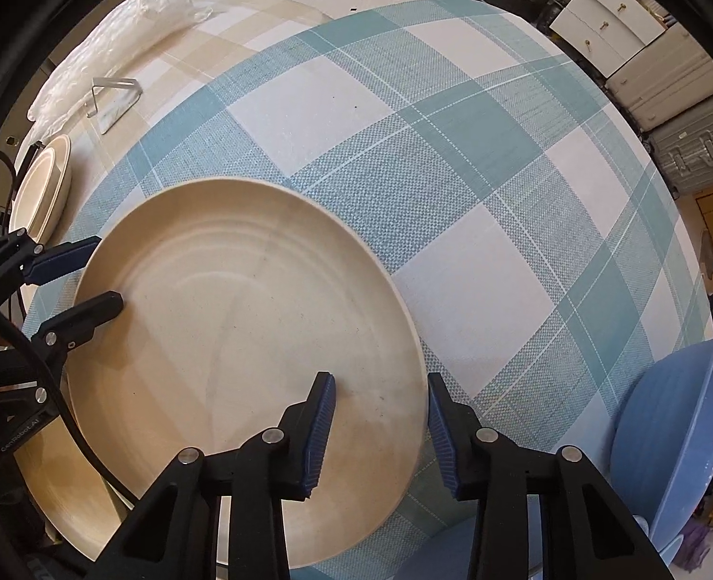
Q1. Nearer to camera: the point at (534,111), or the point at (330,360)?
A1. The point at (330,360).

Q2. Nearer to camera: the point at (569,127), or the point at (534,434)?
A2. The point at (534,434).

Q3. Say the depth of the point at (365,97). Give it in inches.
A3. 6.1 inches.

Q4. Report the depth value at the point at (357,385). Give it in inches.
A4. 5.3 inches.

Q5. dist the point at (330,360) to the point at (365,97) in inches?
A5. 6.3 inches.

